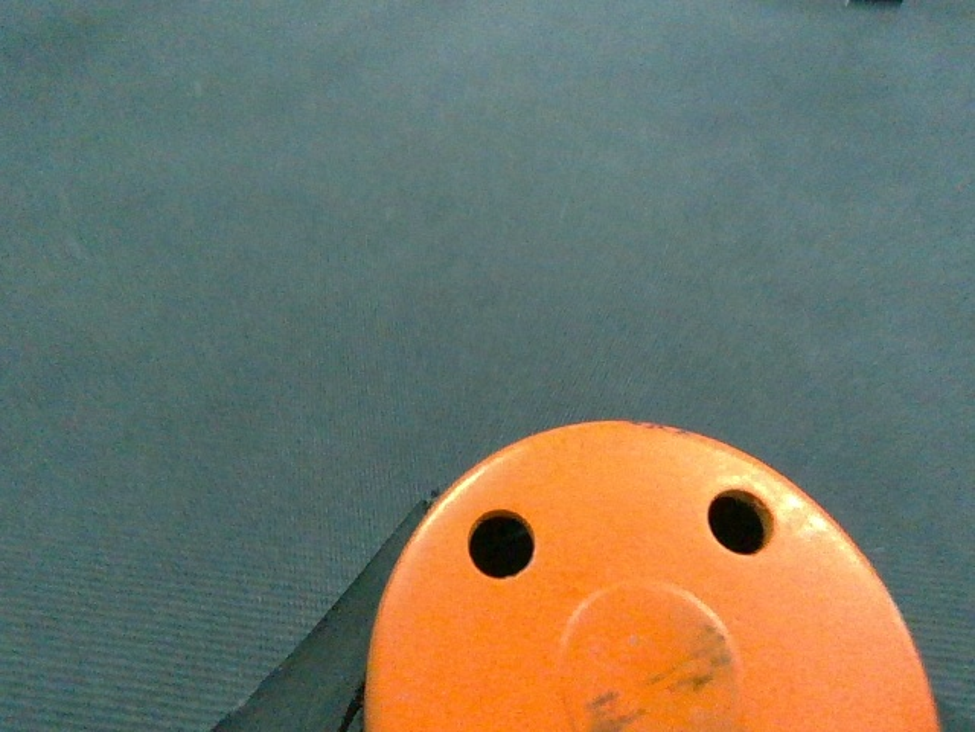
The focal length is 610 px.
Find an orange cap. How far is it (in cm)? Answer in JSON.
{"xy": [617, 575], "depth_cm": 6.7}
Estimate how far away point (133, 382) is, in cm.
24.5
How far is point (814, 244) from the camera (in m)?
0.32
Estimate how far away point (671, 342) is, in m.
0.27
